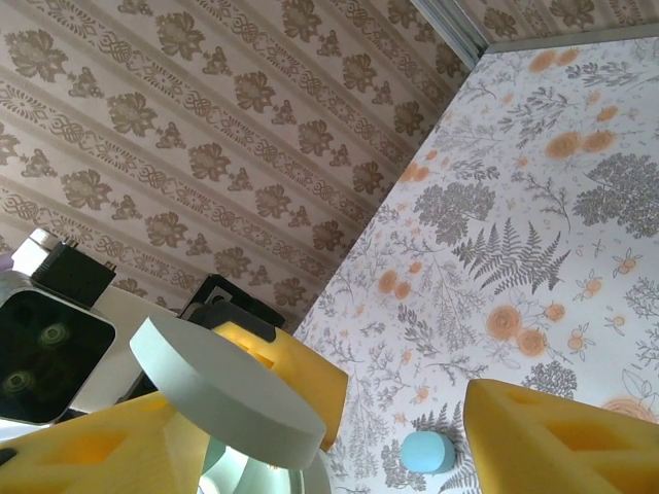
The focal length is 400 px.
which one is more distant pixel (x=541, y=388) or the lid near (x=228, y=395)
Looks like pixel (x=541, y=388).

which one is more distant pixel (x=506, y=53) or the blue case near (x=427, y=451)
Looks like pixel (x=506, y=53).

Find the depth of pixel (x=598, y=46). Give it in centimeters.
53.0 cm, roughly.

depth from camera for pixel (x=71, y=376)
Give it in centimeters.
14.4 cm, roughly.

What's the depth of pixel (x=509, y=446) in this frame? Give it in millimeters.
I'd say 72 mm.

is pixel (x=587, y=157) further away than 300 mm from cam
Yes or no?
yes

